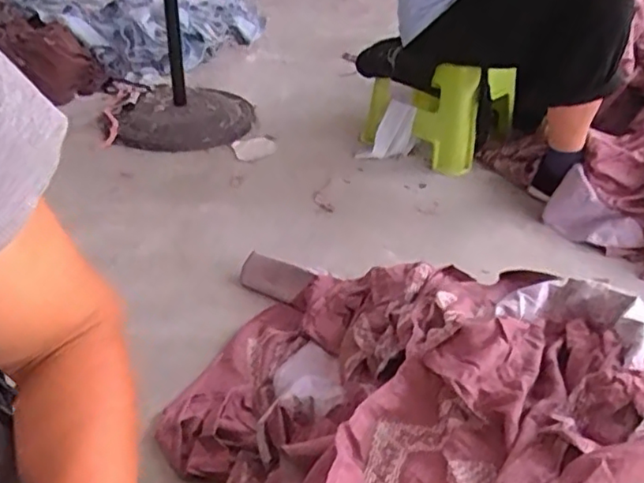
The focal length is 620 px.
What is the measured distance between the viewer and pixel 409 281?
2.914 feet

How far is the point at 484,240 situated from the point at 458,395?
86.7 cm

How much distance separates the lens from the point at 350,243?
4.118ft

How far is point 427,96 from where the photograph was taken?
4.829 ft

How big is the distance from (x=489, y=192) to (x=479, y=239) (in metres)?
0.203

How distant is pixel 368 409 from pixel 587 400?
0.478 ft

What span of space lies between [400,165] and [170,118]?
0.609 metres

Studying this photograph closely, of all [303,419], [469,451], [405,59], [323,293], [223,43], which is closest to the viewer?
[469,451]

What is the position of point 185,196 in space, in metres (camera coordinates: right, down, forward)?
(-0.320, -0.106, 1.445)

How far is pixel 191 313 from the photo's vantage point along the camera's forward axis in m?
1.104

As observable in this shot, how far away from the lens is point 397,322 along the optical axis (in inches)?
29.98

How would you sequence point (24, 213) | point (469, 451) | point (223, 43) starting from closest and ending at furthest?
point (24, 213) < point (469, 451) < point (223, 43)

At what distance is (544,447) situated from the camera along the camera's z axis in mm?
377

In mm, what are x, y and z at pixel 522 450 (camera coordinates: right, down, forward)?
(123, 128, 381)

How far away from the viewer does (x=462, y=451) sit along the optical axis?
406mm

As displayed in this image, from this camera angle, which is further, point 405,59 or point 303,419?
point 405,59

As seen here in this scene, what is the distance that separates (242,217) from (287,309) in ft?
1.206

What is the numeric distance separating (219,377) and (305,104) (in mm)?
1200

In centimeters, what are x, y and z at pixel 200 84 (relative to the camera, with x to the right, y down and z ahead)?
(-36.3, -47.2, 185.6)

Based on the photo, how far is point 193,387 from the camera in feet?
2.926

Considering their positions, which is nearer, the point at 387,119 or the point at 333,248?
the point at 333,248

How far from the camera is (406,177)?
4.745 ft

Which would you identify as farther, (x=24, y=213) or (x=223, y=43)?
(x=223, y=43)
